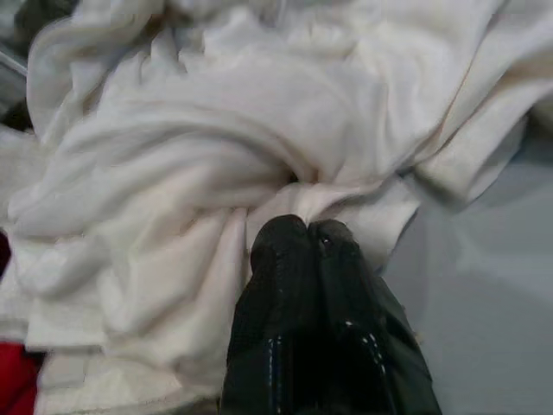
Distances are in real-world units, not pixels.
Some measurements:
[request] Length of the straight line joining the spot at pixel (529, 136) and the spot at pixel (57, 111)?
[reply] 23.5 centimeters
[request] Length of the straight line joining the spot at pixel (421, 130) and the spot at pixel (531, 288)?
[reply] 5.8 centimeters
[request] Length of the straight line joining the spot at pixel (391, 263) and the spot at pixel (207, 218)?
[reply] 6.4 centimeters
[request] Pick the nearer of the spot at pixel (391, 263) and the spot at pixel (531, 288).
[reply] the spot at pixel (531, 288)
